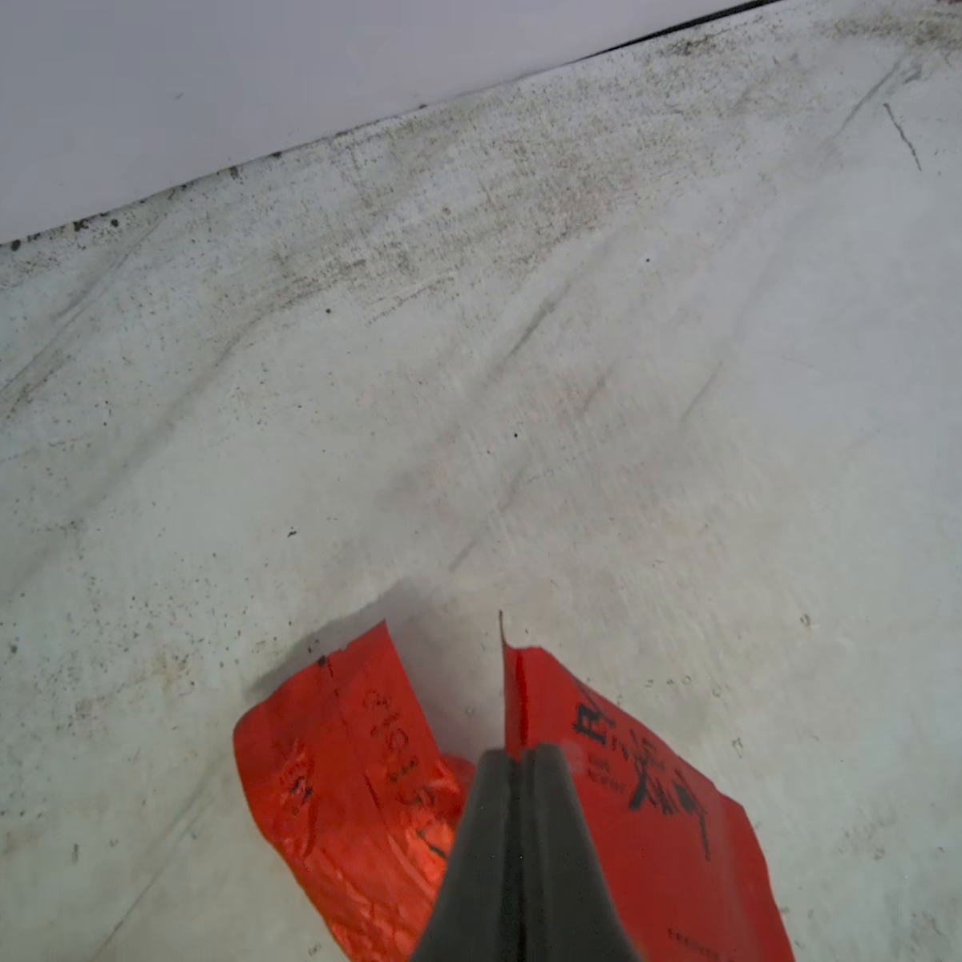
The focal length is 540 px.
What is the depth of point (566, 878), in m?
0.065
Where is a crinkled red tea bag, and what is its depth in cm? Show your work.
Position in the image: (338, 790)
Opposite edges: (282, 858), (450, 755)
Apparent size = sqrt((450 - 282)**2 + (858 - 755)**2) = 197 px
Physical size ~ 5.4 cm
Distance from the camera = focal length * physical size / apparent size = 540 * 5.4 / 197 = 14.8 cm
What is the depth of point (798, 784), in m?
0.182
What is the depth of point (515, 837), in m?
0.074
